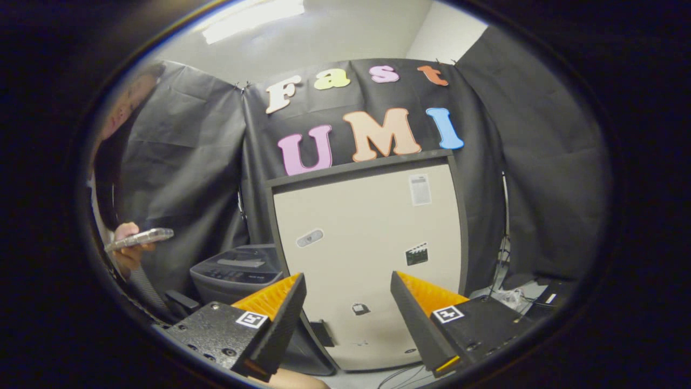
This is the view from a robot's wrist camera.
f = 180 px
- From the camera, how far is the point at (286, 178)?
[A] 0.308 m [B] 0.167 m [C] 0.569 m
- [A] 0.308 m
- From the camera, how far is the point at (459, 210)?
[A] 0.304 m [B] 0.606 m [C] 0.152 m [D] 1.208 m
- [A] 0.304 m
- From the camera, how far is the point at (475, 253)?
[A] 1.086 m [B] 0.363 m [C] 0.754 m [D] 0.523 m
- [C] 0.754 m
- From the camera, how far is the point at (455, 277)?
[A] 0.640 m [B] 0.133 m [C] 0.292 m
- [C] 0.292 m
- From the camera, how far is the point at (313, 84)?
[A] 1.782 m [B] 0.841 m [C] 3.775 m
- [B] 0.841 m
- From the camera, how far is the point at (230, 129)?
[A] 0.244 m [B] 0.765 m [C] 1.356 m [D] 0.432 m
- [B] 0.765 m
